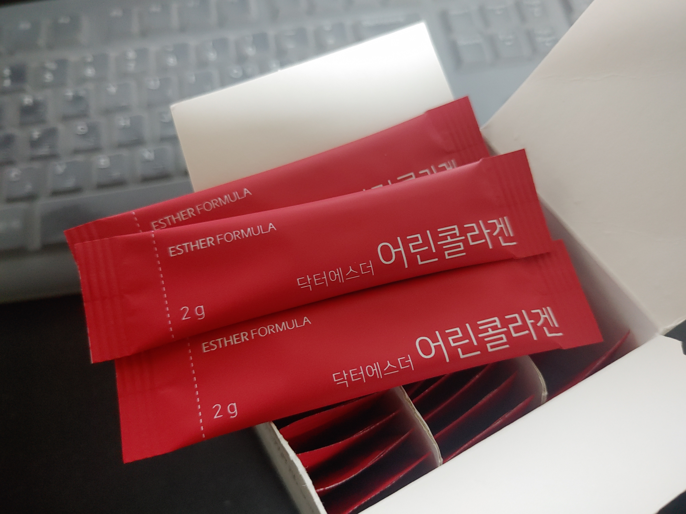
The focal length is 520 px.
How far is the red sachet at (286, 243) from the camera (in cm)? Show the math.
Endpoints: (84, 306), (541, 209)
Actual span: about 10.3 cm
Apparent span = sqrt((541 - 84)^2 + (306 - 209)^2) = 467 px
Distance = focal length * actual span / apparent span = 520 * 10.3 / 467 = 11.5 cm
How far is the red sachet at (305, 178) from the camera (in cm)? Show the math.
Endpoints: (69, 244), (471, 111)
Actual span: about 10.4 cm
Apparent span = sqrt((471 - 69)^2 + (244 - 111)^2) = 423 px
Distance = focal length * actual span / apparent span = 520 * 10.4 / 423 = 12.8 cm
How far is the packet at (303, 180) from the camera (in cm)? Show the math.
Endpoints: (69, 244), (472, 109)
Actual span: about 10.4 cm
Apparent span = sqrt((472 - 69)^2 + (244 - 109)^2) = 425 px
Distance = focal length * actual span / apparent span = 520 * 10.4 / 425 = 12.7 cm
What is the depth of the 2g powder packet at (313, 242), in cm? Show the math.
Endpoints: (84, 305), (542, 209)
Actual span: about 10.3 cm
Apparent span = sqrt((542 - 84)^2 + (305 - 209)^2) = 468 px
Distance = focal length * actual span / apparent span = 520 * 10.3 / 468 = 11.4 cm
